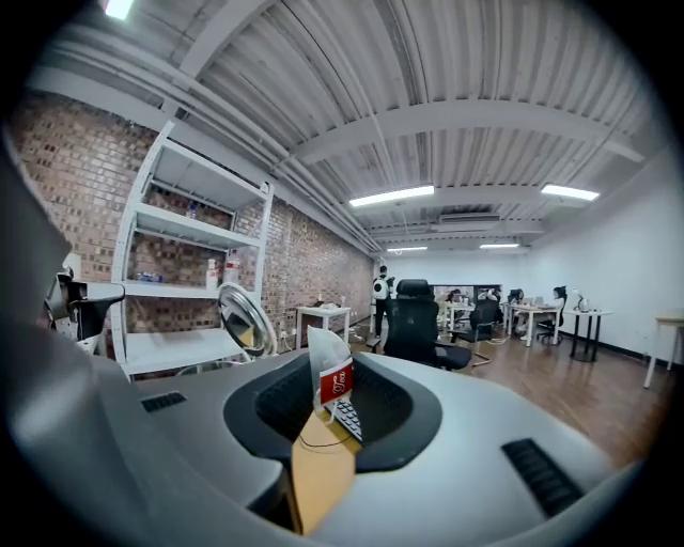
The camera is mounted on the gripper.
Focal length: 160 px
closer to camera (the lid at 245,318 vs the surface at 409,275): The lid at 245,318.
Euclidean distance the surface at 229,355 to the lid at 245,318: 105 cm.
the surface at 337,214 depth estimate: 281 cm.
depth separation the surface at 229,355 to the surface at 276,152: 74 cm.
the surface at 324,131 distance from viewpoint: 154 cm.
distance camera to the surface at 446,155: 165 cm.
range the surface at 409,275 to the surface at 276,152: 444 cm.
the surface at 453,176 depth: 202 cm.
